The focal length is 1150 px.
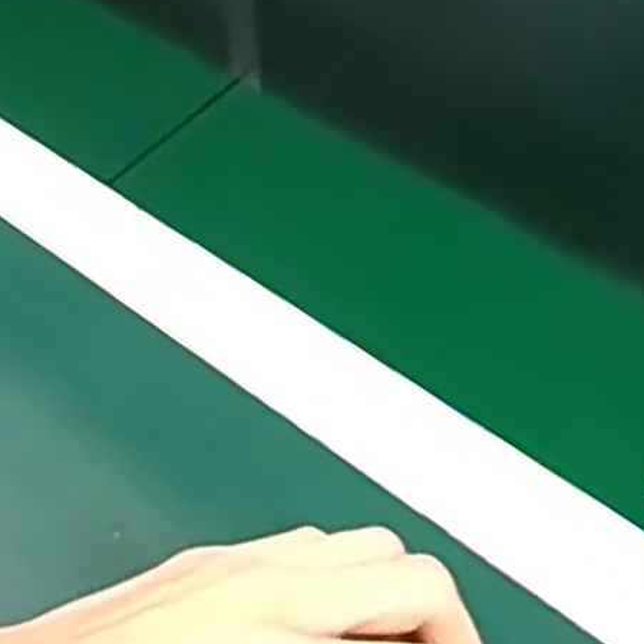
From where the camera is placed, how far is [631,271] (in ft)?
4.181

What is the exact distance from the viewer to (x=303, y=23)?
4.731ft

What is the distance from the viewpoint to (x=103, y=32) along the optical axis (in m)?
1.147

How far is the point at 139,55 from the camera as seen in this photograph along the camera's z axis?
1.171m

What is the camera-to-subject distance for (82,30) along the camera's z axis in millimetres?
1124

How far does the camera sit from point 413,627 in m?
0.342

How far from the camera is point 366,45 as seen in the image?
1.471 meters

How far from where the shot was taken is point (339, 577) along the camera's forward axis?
1.104ft

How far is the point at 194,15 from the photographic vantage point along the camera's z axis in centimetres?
109.2
